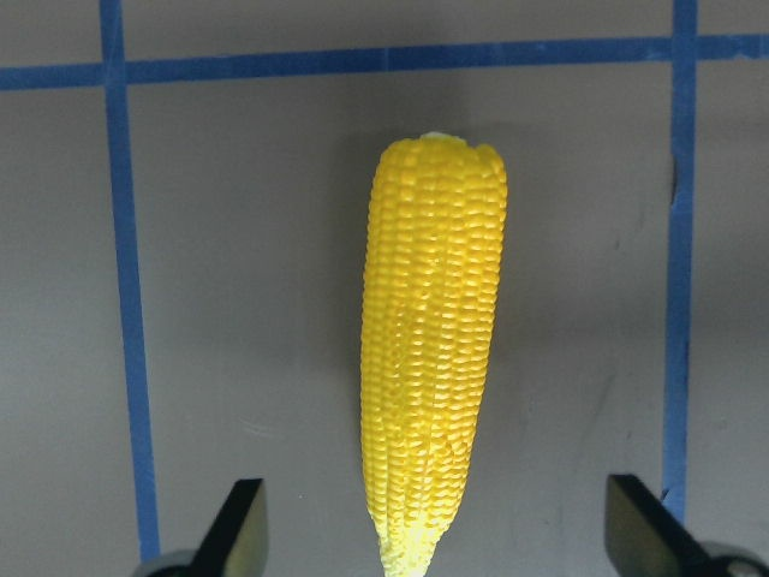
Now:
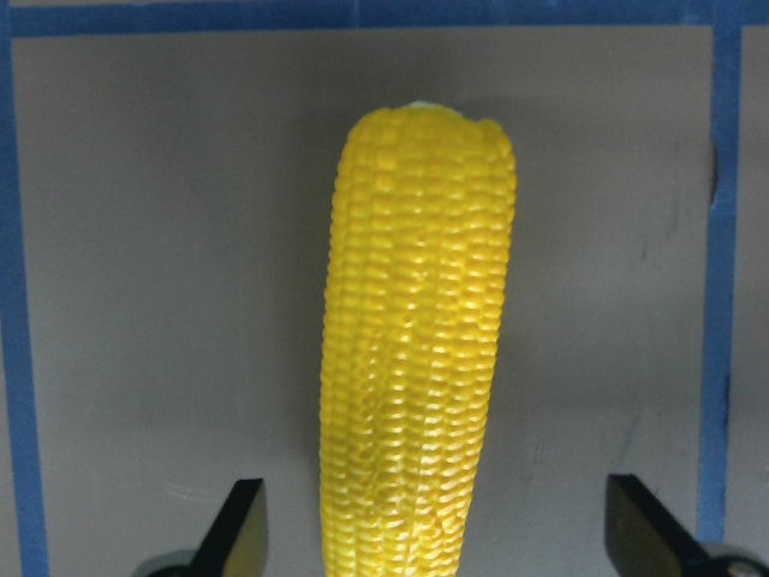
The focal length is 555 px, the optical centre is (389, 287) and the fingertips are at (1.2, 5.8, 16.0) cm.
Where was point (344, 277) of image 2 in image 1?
[378, 263]
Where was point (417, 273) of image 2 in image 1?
[430, 260]
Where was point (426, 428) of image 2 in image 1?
[438, 373]
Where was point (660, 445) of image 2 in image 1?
[631, 398]
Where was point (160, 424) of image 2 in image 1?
[238, 377]
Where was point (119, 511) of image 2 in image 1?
[207, 444]
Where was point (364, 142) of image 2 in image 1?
[392, 164]
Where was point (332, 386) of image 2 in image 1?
[369, 343]
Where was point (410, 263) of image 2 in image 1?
[425, 253]
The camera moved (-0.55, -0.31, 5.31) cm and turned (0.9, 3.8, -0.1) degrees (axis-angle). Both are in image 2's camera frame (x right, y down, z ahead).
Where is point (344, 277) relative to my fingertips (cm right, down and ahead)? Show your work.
Match in image 1: (378, 263)
Lens distortion: small
Corrected for the turn = (378, 263) rotated by (-0.9, -3.8, 0.1) degrees = (341, 272)
Parallax in y = 272 - 277 = -5 px, too small to triangulate
Depth by eye ≈ 15.2 cm
Right of the camera = (x - centre x) × depth / focal length = (344 - 389) × 15.2 / 555 = -1.2 cm
Down from the camera = (y - centre y) × depth / focal length = (277 - 287) × 15.2 / 555 = -0.3 cm
Offset = (right, down, depth) - fingertips = (-1.2, -0.3, 15.2) - (1.2, 5.8, 16.0) = (-2.4, -6.1, -0.8) cm
If I closed now, would that point be between the fingertips? no
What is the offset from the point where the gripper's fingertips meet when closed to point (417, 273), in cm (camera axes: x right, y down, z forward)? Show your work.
Match in image 1: (430, 260)
Lens distortion: small
Corrected for the turn = (430, 260) rotated by (-0.9, -3.8, 0.1) degrees = (393, 269)
Parallax in x = 393 - 417 = -24 px
Pixels from centre = 393 - 389 = 4 px
Depth = (focal length × move right - pixels from centre × move ahead) / parallax = (555 × (-0.55) - 4 × 5.31) / (-24) = (-305.25 - 21.24) / (-24) = -326.49 / (-24) = 13.6 cm
Right of the camera = (x - centre x) × depth / focal length = (417 - 389) × 13.6 / 555 = 0.7 cm
Down from the camera = (y - centre y) × depth / focal length = (273 - 287) × 13.6 / 555 = -0.3 cm
Offset = (right, down, depth) - fingertips = (0.7, -0.3, 13.6) - (1.2, 5.8, 16.0) = (-0.5, -6.1, -2.4) cm
If I closed now, would that point be between the fingertips? no
